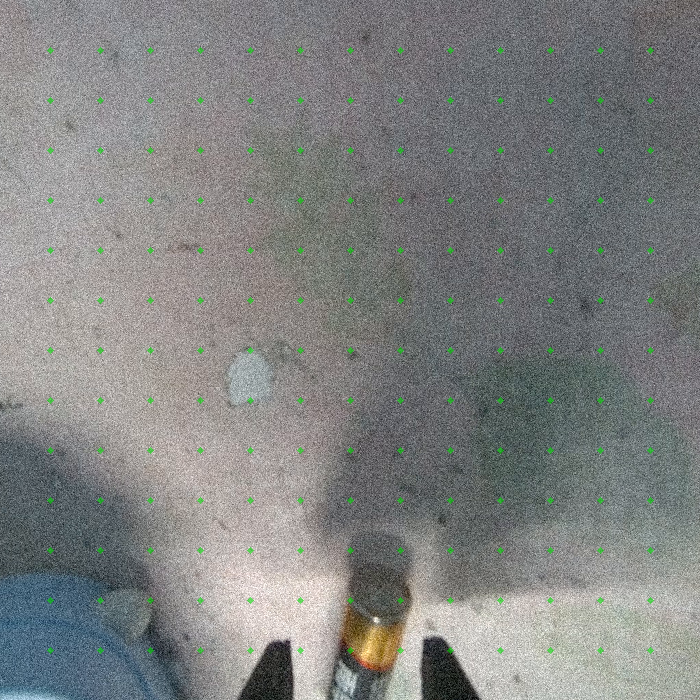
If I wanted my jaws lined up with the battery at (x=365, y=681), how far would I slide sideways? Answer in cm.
right by 0.4
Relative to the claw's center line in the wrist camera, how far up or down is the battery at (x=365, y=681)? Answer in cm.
down by 0.8
